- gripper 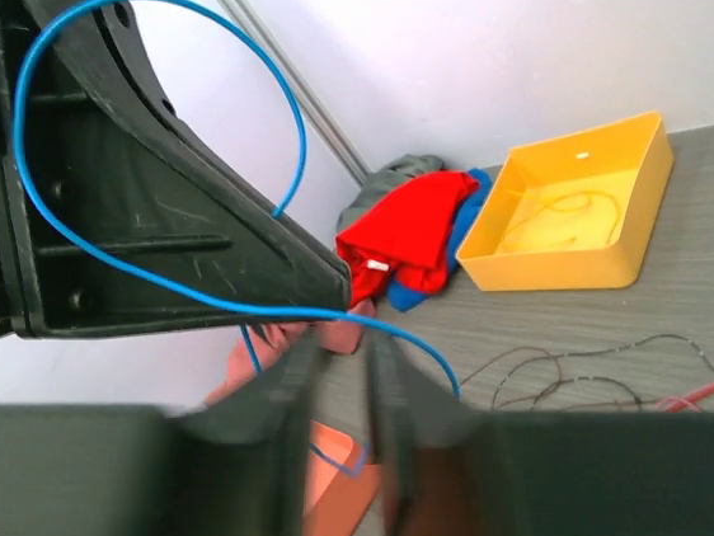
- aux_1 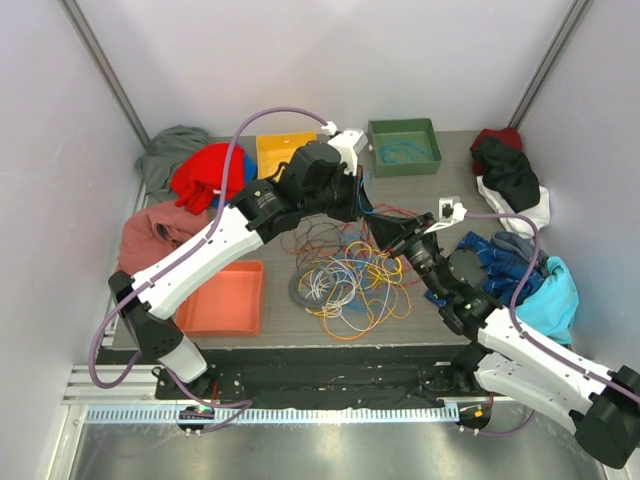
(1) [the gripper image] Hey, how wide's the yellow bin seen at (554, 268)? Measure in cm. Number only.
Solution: 19.1
